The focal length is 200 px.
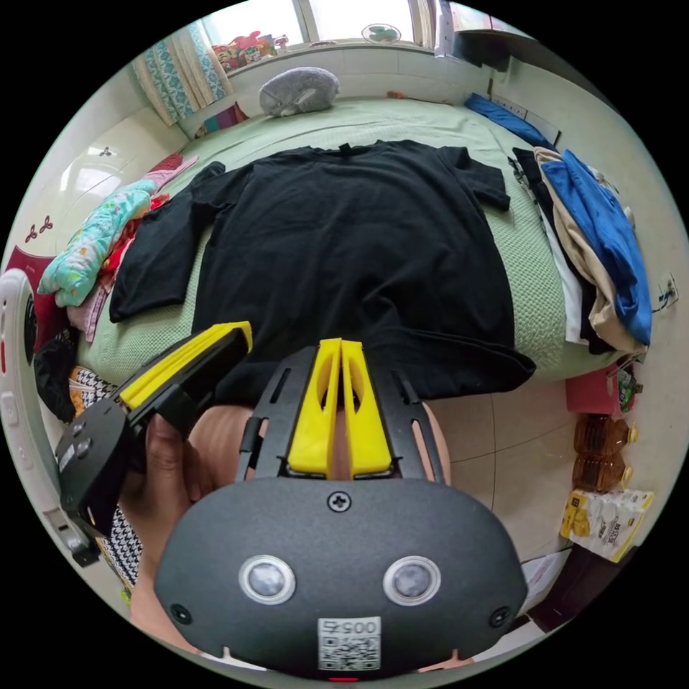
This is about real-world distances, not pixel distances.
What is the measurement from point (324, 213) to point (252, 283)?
159 millimetres

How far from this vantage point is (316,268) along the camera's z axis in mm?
246

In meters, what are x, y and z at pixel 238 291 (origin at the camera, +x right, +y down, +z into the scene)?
(-0.153, -0.077, 0.261)

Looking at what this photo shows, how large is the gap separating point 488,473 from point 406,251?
80.9 centimetres

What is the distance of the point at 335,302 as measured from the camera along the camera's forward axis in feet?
0.742

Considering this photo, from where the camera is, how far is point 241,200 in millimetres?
309

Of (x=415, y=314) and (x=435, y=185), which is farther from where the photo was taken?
(x=435, y=185)

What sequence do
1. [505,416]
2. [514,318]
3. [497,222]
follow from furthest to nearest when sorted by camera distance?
[505,416] → [497,222] → [514,318]

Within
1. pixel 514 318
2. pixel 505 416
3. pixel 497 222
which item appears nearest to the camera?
pixel 514 318

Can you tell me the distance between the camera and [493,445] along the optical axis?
56.1cm

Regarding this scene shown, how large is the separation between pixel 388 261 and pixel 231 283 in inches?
8.89

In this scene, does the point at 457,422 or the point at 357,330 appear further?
the point at 457,422

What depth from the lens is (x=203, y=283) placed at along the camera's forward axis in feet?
0.910

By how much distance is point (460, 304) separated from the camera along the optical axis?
20.8cm

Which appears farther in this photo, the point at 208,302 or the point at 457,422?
the point at 457,422

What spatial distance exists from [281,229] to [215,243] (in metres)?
0.133

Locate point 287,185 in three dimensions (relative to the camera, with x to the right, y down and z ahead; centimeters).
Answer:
(-11.3, -31.6, 31.7)

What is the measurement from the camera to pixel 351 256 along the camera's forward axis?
0.244 meters

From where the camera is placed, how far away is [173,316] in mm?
286

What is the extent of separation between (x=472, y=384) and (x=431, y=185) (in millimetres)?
321

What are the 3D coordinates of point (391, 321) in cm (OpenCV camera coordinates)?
(5.2, -2.6, 21.5)

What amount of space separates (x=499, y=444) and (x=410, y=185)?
847mm

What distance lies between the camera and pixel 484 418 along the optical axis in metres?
0.597
